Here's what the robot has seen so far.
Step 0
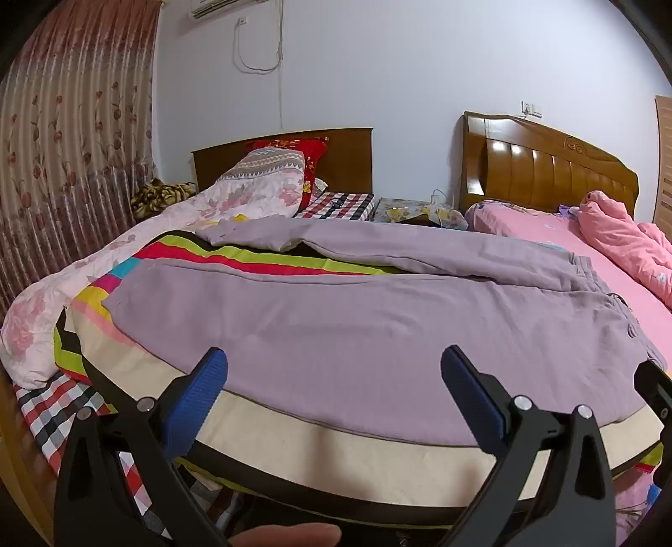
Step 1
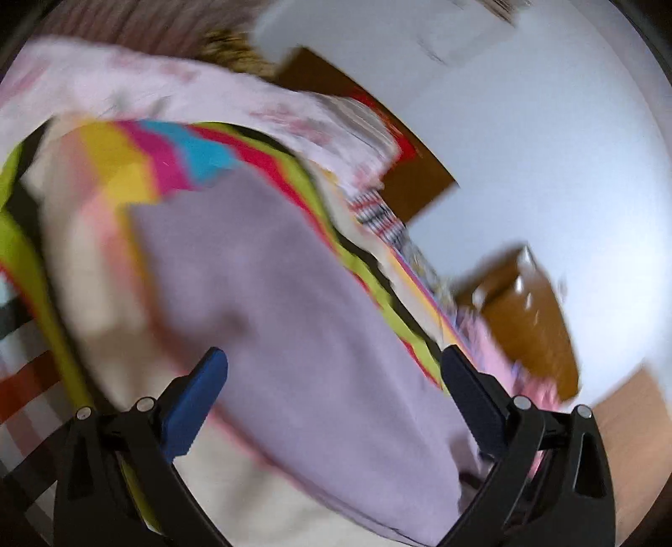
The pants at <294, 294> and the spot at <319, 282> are 3 cm apart.
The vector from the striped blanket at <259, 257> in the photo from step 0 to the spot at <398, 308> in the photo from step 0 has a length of 26 cm.
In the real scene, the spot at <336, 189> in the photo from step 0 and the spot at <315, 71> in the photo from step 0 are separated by 87 cm, point to point.
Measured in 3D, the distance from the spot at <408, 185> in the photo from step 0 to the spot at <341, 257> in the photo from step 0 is 139 cm.
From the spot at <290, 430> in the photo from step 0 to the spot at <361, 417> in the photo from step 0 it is 6 cm.
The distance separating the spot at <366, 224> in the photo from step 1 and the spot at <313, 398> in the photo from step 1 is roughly 100 cm.
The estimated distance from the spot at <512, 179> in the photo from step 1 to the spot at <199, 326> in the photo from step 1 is 177 cm.
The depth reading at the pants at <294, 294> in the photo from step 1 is 20 cm.
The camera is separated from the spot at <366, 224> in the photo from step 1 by 110 cm.
